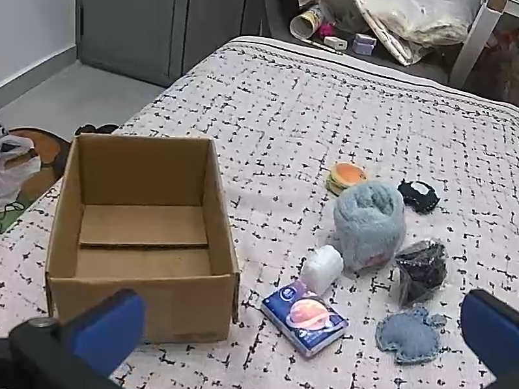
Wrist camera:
Which side of the frame, left or right, is free of the fluffy blue toy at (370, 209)? Format: JSON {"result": "left"}
Bucketing x into two bins where bin 0 is the right half, which does the fluffy blue toy fall in, column 0 or column 1? Format: JSON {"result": "column 0"}
Which direction, left or right, would a camera pan that heads away from the brown cardboard box at (142, 217)? Format: JSON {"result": "right"}
A graduated filter darkens the photo progressively toward its bottom edge. Which of the blue packet at (294, 309) or the fluffy blue toy gets darkened more? Format: JSON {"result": "the blue packet"}
